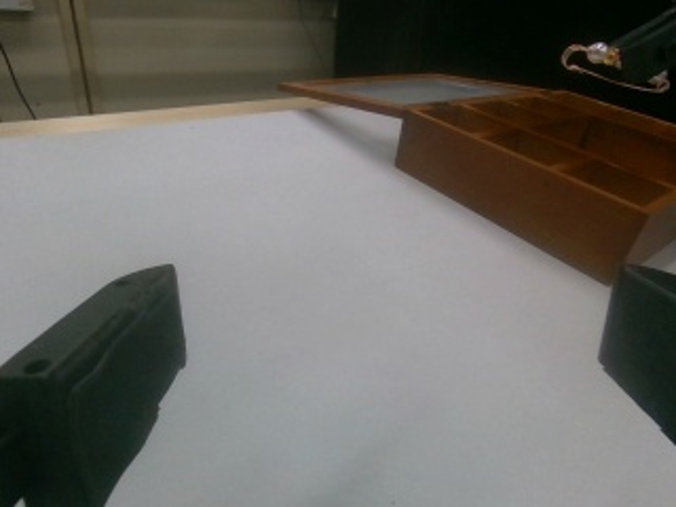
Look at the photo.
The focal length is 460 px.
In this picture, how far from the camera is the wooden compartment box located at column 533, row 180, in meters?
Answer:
Roughly 0.299 meters from the viewpoint.
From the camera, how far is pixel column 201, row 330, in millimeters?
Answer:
Around 211 millimeters.
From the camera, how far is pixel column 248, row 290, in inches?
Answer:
It's roughly 9.4 inches from the lens.
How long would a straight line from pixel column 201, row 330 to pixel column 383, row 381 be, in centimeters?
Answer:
The distance is about 8.6 centimeters.
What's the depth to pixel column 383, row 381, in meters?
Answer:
Roughly 0.198 meters from the viewpoint.
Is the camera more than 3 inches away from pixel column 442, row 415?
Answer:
Yes
